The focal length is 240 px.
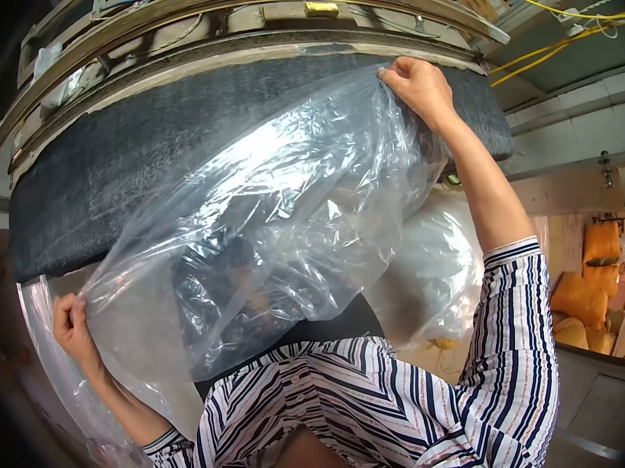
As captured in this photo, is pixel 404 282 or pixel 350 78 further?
pixel 404 282

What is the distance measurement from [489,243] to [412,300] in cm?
58.1

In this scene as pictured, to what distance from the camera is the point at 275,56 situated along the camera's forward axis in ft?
0.874

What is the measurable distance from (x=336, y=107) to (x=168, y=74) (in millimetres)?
251

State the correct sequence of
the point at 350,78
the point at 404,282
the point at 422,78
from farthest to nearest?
1. the point at 404,282
2. the point at 350,78
3. the point at 422,78

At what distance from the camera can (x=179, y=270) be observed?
397 millimetres

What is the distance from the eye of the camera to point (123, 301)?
474 mm

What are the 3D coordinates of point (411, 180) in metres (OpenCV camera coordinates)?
(0.141, -0.077, 0.319)

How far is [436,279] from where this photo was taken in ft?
2.399

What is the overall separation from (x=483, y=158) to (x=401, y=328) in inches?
28.31

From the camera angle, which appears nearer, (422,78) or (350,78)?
(422,78)

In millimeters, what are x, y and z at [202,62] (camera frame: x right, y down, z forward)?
(-162, -239, 248)

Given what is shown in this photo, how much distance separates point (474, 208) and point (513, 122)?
1.371 metres

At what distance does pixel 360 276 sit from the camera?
1.299 ft

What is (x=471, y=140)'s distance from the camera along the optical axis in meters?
0.227

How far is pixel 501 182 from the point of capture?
0.718 ft

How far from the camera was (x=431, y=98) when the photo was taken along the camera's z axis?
23.7 cm

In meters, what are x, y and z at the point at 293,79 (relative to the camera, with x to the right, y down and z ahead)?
(-0.029, -0.208, 0.274)

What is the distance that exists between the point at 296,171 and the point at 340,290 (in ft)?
0.701

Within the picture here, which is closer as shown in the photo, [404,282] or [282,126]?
[282,126]

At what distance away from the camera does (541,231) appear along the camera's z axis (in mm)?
2015

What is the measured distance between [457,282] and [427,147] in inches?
22.53

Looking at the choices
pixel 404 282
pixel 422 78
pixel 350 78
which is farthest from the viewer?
pixel 404 282
